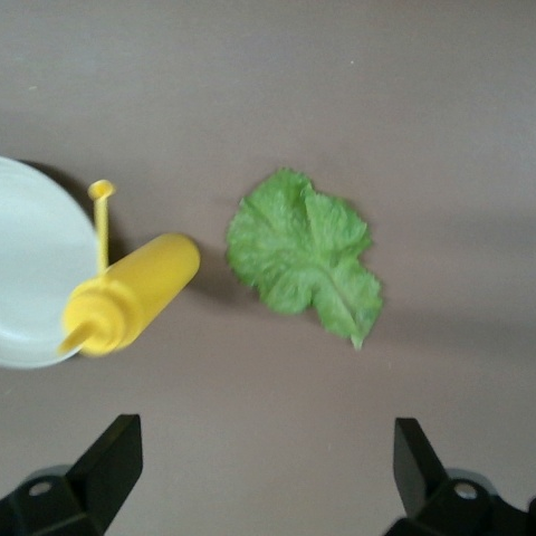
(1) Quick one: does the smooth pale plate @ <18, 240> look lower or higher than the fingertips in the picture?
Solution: Higher
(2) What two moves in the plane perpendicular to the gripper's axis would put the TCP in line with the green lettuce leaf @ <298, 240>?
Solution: 1.2cm to the right, 6.0cm up
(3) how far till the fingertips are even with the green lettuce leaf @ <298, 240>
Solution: 21.4cm
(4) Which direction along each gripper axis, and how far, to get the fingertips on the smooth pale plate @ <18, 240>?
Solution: 24.8cm to the left, 5.9cm up, 24.4cm forward
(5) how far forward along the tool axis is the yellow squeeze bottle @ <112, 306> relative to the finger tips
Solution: 9.2cm
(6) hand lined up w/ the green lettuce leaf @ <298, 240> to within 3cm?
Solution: No
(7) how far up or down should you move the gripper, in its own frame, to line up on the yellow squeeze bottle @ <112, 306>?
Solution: 2.8cm up
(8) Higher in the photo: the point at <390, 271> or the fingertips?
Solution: The point at <390, 271>
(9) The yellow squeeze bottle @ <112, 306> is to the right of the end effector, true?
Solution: No
